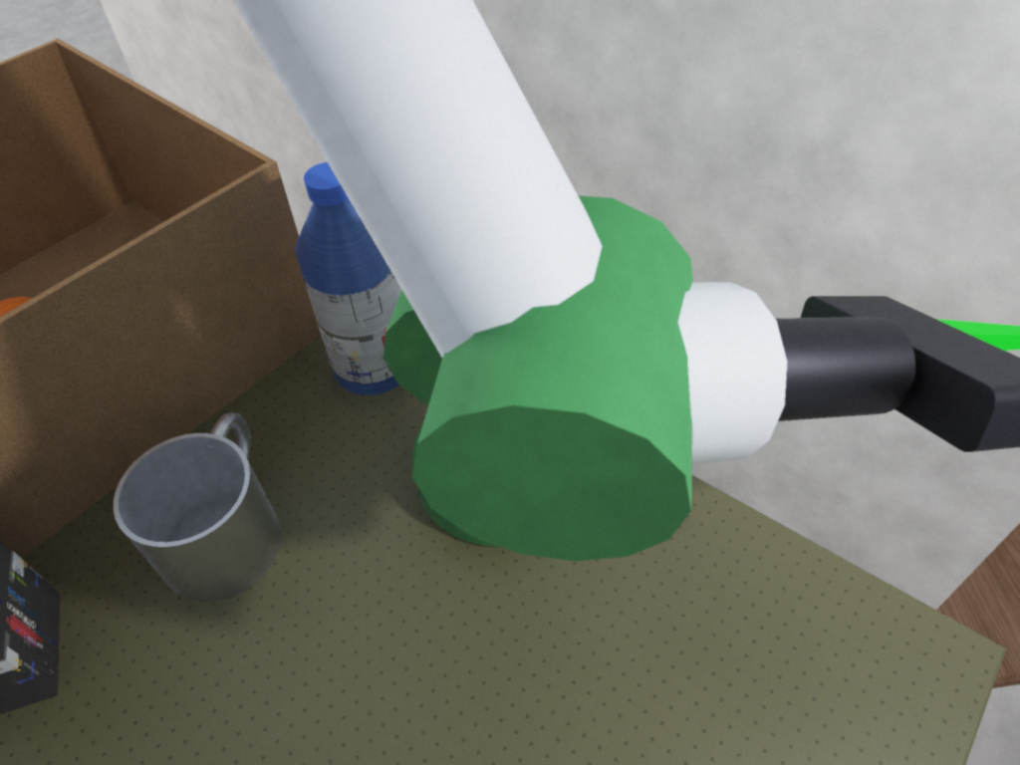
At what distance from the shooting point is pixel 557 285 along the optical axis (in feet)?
0.800

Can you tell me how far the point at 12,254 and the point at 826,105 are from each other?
71.7 cm

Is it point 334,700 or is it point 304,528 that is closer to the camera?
point 334,700

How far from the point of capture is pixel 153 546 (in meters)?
0.452

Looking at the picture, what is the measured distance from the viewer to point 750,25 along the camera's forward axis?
0.533 meters

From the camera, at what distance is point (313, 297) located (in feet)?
1.812

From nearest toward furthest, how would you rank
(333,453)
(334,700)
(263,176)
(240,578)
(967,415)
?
(967,415) < (334,700) < (240,578) < (263,176) < (333,453)

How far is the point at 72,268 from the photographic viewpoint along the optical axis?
0.727 metres

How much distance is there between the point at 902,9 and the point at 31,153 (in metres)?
0.708

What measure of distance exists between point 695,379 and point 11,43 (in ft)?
11.689

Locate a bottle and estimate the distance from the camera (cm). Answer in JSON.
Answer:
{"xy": [347, 286], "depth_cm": 53.0}

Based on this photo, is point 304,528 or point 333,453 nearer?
point 304,528

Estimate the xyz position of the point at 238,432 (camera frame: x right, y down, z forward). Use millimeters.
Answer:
(-194, 36, 549)

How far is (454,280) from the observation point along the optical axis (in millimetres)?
245

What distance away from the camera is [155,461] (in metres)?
0.503

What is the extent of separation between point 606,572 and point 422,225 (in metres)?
0.339

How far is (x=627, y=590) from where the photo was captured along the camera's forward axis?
0.508 meters

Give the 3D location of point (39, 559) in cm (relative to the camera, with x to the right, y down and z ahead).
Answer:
(-32.7, 12.3, 53.5)
